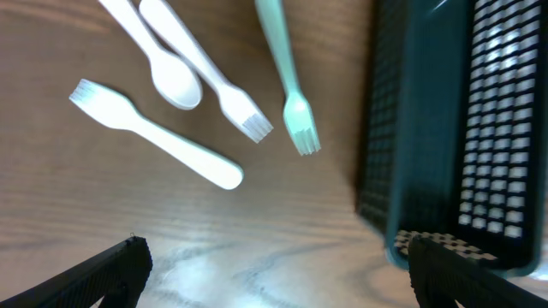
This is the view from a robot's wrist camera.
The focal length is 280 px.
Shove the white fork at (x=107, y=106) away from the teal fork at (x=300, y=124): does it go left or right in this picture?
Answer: left
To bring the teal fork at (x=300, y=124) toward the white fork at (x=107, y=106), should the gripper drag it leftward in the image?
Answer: yes
